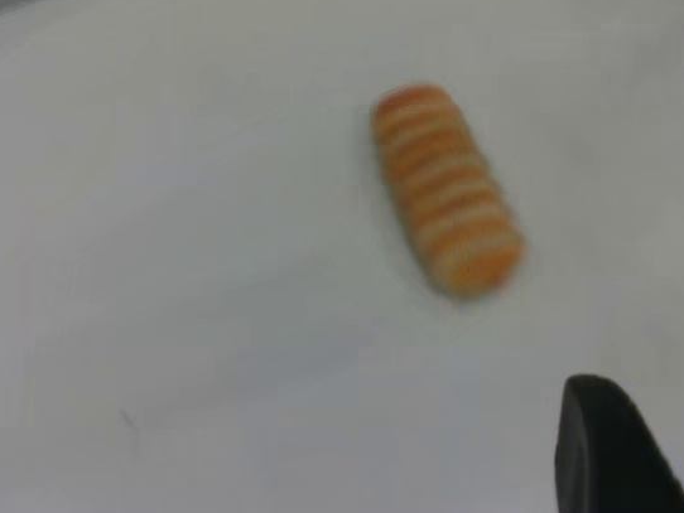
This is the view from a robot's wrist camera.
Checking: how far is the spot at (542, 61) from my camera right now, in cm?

55cm

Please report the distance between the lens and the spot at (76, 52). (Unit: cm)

61cm

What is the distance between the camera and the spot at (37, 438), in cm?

46cm

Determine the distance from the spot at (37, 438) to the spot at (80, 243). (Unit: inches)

5in

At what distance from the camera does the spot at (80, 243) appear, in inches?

20in

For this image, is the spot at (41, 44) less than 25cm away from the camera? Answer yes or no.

no

